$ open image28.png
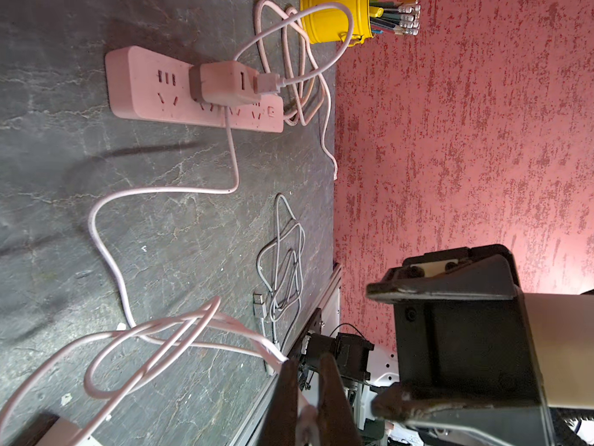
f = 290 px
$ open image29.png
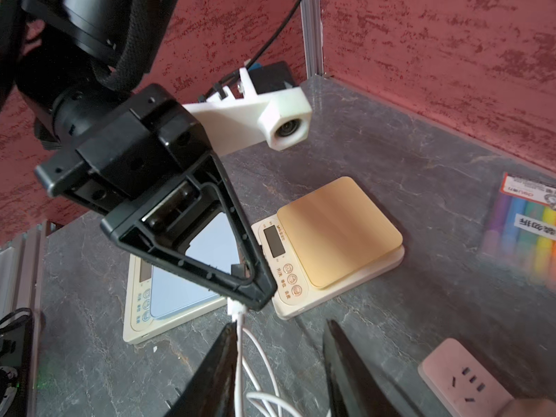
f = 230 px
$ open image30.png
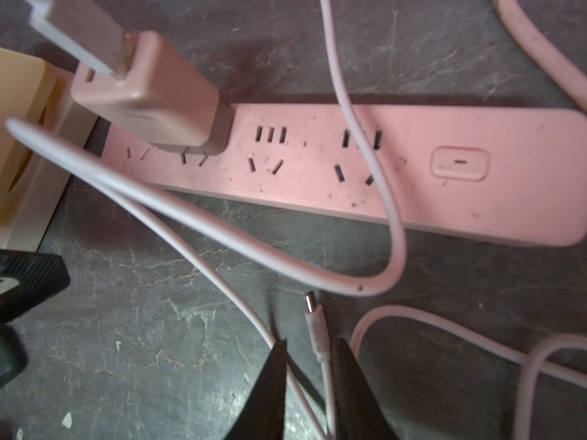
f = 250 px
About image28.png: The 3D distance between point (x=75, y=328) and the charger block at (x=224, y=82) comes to 19 cm.
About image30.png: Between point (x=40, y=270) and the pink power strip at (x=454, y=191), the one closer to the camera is the pink power strip at (x=454, y=191).
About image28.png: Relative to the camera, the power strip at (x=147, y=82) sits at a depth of 20 cm.
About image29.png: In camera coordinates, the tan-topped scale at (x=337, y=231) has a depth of 30 cm.
